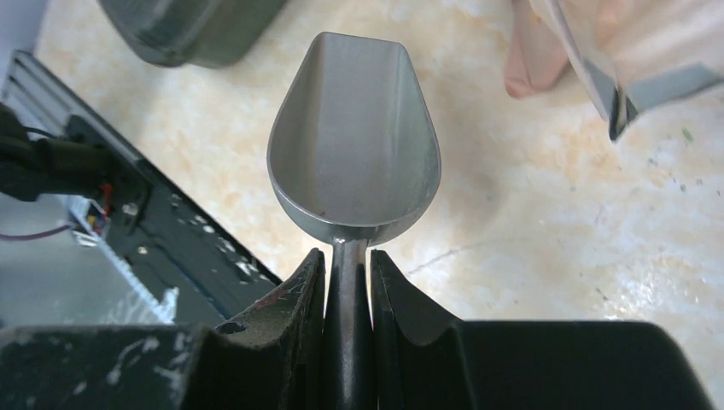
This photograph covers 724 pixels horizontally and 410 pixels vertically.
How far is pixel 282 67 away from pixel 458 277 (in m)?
0.238

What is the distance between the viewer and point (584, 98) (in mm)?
228

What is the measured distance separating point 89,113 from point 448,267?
0.505 meters

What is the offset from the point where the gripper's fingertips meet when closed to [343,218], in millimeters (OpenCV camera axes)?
(-4, -16, 2)

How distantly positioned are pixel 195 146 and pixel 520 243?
12.91 inches

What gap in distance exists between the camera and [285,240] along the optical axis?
13.14 inches

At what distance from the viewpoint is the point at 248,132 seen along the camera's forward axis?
355 mm

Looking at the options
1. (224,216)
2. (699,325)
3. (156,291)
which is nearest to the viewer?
(699,325)

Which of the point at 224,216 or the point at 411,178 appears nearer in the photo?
the point at 411,178

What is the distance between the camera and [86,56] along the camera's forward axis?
488 millimetres

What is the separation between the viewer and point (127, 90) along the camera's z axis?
44.6cm

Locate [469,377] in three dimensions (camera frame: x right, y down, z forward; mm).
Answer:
(11, 18, 38)

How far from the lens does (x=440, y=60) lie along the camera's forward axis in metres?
0.270

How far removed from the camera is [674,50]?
111 mm

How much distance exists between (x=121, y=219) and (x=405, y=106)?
1.313 ft

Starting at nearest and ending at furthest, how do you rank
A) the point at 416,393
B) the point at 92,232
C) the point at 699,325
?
1. the point at 416,393
2. the point at 699,325
3. the point at 92,232

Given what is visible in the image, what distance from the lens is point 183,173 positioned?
1.305 ft

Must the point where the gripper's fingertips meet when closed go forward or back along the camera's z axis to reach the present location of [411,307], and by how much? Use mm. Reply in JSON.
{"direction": "back", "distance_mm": 62}

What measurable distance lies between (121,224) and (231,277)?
18.1 centimetres

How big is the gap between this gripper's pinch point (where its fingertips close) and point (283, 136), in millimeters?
64

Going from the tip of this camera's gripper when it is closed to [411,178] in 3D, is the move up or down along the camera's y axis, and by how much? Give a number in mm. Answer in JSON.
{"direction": "up", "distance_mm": 33}

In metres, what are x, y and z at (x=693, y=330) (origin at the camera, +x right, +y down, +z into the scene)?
(0.185, 0.069, 0.203)

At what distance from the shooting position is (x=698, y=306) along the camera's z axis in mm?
202

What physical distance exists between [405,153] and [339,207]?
0.140ft

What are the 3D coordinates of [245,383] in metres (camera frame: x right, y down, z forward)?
(-0.016, 0.024, 0.050)

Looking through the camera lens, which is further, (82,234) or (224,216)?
(82,234)

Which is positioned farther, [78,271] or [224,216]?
[78,271]
